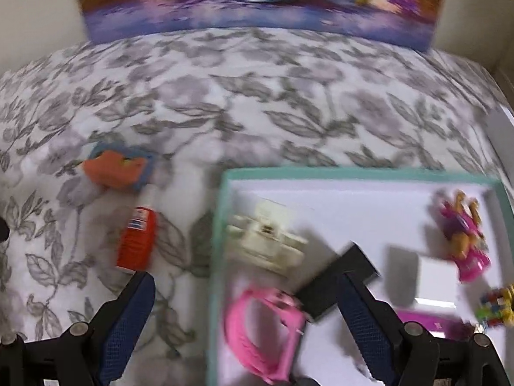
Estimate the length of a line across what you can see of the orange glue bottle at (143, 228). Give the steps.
True size ≈ 2.4 cm
Opposite edges: (127, 224), (156, 232)
Size in pixels = √((156 − 127)² + (232 − 224)²) = 30 px
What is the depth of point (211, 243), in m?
0.21
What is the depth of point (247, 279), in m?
0.19
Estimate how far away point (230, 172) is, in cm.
19.9
